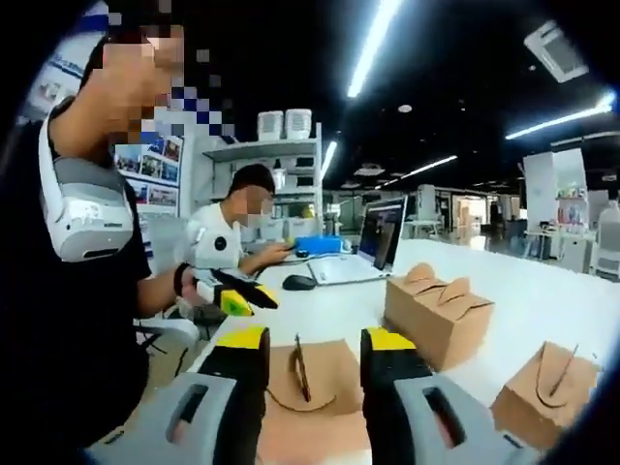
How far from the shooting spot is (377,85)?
213.5cm

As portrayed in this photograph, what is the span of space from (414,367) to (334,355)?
112 millimetres

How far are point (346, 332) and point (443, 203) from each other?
5.622 meters

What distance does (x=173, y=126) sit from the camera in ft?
5.207

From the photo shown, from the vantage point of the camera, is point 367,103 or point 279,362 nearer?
point 279,362

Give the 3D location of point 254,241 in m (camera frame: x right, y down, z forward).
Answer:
(-0.694, 0.087, 2.273)

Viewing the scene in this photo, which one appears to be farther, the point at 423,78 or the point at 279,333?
the point at 423,78

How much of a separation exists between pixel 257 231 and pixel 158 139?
1.541 m

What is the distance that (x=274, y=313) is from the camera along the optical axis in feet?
1.378

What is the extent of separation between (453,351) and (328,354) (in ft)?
0.557

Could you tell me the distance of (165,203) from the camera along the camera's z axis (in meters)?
1.598

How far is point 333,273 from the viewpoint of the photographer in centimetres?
67.8

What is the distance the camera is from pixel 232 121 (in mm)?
3100

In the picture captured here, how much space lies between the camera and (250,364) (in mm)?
69

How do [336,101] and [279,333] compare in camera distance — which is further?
[336,101]

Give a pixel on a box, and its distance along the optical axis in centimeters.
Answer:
(310, 387), 11.4 centimeters

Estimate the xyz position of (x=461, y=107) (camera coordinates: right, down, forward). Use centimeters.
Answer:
(227.9, -197.5, 208.4)

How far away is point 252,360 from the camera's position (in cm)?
7.1

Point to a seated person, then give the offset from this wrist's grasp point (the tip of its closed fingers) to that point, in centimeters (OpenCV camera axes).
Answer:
(215, 219), offset (-44.5, -11.9, 69.1)
